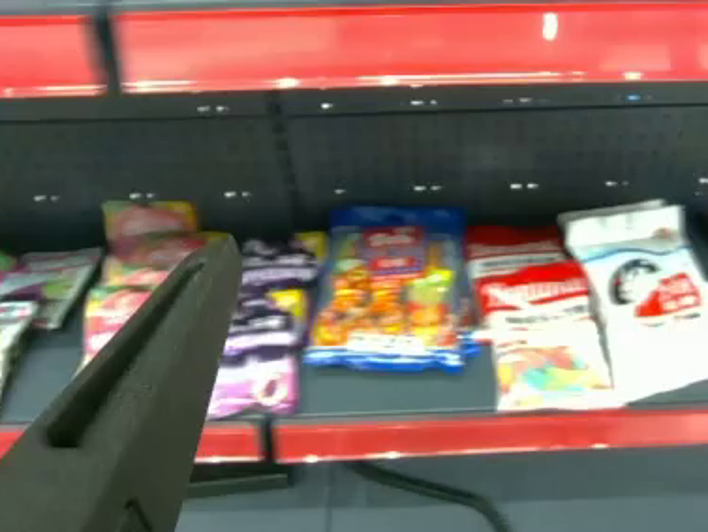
Q: How far does the camera sit from the spot at <399, 472> (cm)?
A: 97.6 cm
Q: Which of these is closer to the viewer: the spot at <190, 15> or the spot at <76, 125>?
A: The spot at <190, 15>
Q: Estimate the true distance between the spot at <399, 472> and the spot at <308, 422>. Report lengths in cm.
A: 41.0 cm
Q: Judging from the image, how far is the spot at <442, 2> from the spot at <76, 125> (cm)?
A: 57.0 cm
Q: How far is the spot at <673, 448> from me, looking through this camera (cm)?
A: 95.4 cm
